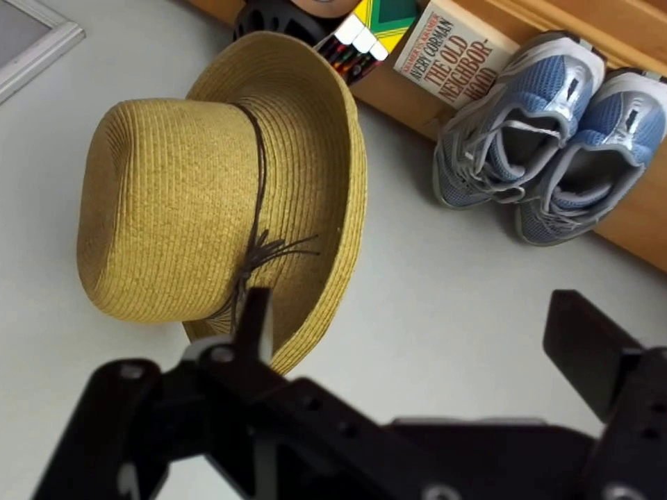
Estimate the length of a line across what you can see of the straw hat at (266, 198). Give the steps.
True size ~ 20.0 cm
Endpoints: (92, 140), (361, 230)
Size in pixels = sqrt((361 - 92)**2 + (230 - 140)**2) = 284 px
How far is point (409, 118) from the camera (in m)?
0.69
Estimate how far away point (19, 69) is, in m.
0.70
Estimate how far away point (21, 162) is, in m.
0.66
